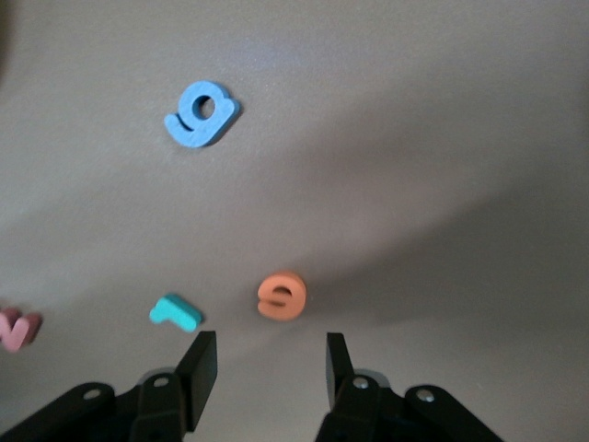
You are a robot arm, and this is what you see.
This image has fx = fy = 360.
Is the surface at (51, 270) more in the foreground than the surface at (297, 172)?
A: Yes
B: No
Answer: B
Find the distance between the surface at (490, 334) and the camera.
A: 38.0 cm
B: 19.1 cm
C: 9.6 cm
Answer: B
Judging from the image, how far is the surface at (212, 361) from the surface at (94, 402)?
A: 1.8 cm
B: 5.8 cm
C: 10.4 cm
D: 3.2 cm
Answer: B
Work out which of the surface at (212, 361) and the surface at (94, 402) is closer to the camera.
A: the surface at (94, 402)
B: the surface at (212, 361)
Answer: A
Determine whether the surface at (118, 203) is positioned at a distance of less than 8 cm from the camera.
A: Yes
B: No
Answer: B
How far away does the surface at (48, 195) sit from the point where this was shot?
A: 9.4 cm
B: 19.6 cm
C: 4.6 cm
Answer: B
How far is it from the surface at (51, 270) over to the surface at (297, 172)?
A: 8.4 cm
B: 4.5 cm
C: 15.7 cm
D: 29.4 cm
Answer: C
